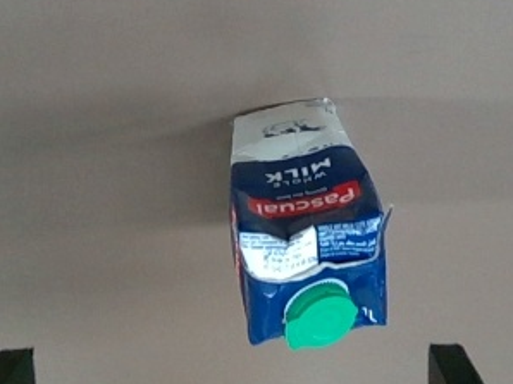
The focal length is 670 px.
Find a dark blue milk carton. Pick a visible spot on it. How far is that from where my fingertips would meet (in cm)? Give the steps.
Where the fingertips would meet: at (232, 357), depth: about 16.4 cm
Dark blue milk carton: at (309, 219), depth: about 31.0 cm
Ahead = object depth - fingertip depth = 31.0 - 16.4 = 14.6 cm
Right of the fingertips: about 2.6 cm
Down from the fingertips: about -1.1 cm
Distance = sqrt(ahead^2 + right^2 + down^2) = sqrt(14.6^2 + 2.6^2 + (-1.1)^2) = 14.9 cm
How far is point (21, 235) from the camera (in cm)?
51.0
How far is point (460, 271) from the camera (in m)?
0.537
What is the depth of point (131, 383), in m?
0.563
